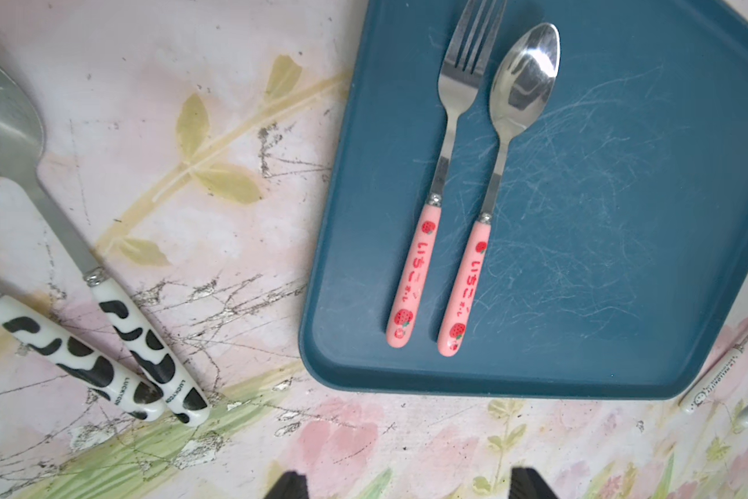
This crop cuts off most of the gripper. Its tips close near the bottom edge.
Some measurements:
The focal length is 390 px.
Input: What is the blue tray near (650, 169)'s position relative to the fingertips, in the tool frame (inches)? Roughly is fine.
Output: 7 in right, 1 in up and 8 in forward to reach the blue tray.
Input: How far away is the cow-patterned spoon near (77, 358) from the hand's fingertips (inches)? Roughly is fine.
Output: 7 in away.
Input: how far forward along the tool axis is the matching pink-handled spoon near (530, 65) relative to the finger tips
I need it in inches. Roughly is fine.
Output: Roughly 6 in.
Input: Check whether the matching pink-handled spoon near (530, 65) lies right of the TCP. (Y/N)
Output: Y
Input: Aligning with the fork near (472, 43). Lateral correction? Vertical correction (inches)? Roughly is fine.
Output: Correction is 1 in right and 4 in up.
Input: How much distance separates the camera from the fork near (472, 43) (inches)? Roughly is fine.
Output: I'd estimate 8 in.
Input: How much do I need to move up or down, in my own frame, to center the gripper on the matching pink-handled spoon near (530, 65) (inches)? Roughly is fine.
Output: That's 3 in up, gripper frame.
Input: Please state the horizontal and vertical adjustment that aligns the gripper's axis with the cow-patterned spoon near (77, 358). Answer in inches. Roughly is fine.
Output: The sideways and vertical offset from the gripper's axis to the cow-patterned spoon near (77, 358) is 6 in left and 1 in down.
